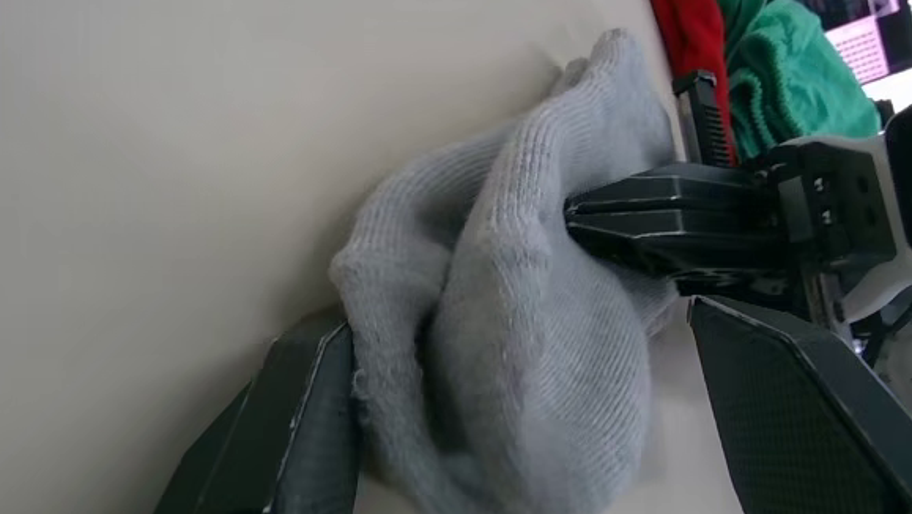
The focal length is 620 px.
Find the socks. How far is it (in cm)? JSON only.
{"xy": [512, 363], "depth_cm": 8.2}
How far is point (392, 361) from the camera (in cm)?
8.3
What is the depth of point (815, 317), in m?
0.18
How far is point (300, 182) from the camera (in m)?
0.10
